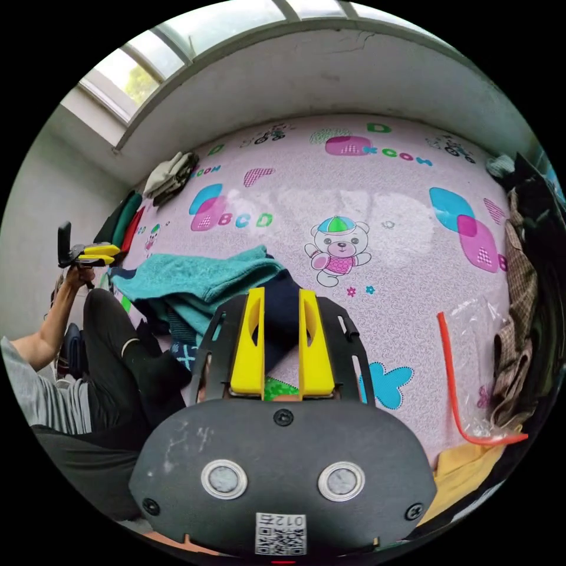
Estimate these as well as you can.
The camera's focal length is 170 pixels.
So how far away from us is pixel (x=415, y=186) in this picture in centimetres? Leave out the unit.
30.0
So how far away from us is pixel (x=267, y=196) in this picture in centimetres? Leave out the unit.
43.2
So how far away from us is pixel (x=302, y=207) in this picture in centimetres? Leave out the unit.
38.2
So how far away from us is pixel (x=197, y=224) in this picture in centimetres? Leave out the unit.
50.6
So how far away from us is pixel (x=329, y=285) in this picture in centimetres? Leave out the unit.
31.2
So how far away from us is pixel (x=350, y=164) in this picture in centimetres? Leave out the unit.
37.6
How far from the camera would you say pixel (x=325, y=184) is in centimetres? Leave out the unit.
38.1
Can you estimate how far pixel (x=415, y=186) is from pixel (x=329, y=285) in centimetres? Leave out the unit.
36.2
